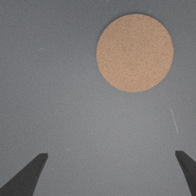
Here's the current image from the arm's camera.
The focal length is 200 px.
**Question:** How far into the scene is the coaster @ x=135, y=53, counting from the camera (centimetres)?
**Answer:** about 22.2 centimetres

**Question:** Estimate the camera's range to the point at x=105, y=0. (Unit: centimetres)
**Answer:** about 20.7 centimetres

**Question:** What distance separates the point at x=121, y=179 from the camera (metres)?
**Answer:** about 0.299 metres

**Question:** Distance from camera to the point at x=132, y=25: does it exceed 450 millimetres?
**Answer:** no

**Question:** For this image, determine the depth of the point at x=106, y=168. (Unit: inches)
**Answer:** about 11.5 inches

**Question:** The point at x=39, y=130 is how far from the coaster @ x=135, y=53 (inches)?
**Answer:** about 6.3 inches

